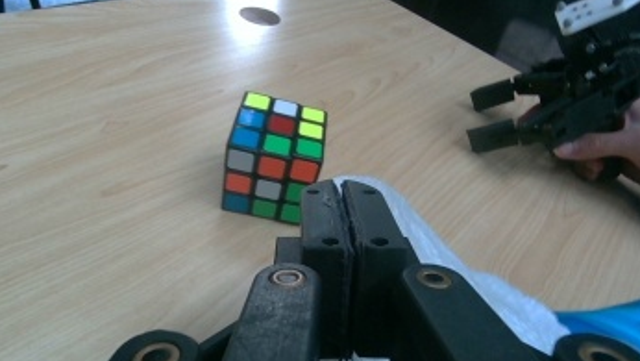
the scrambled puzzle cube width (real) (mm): 52
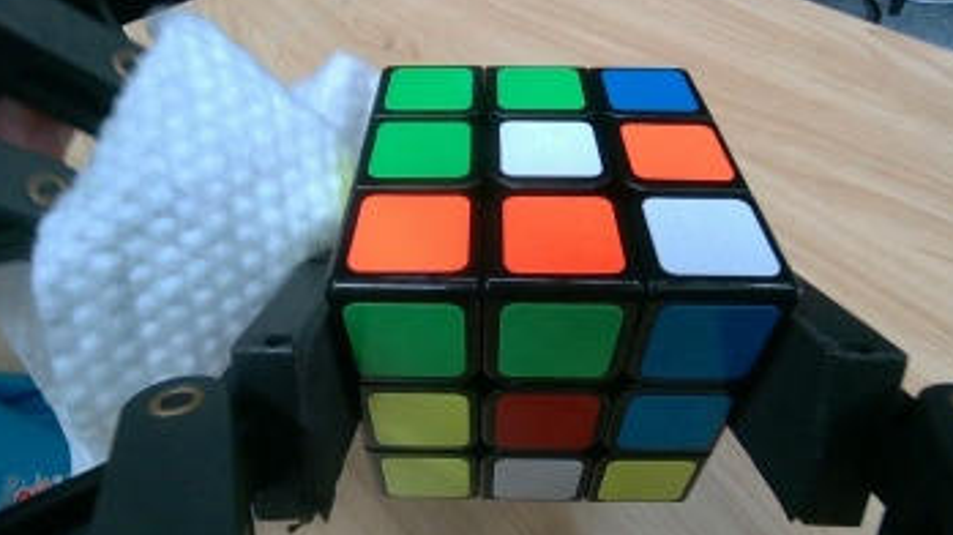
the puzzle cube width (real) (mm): 51
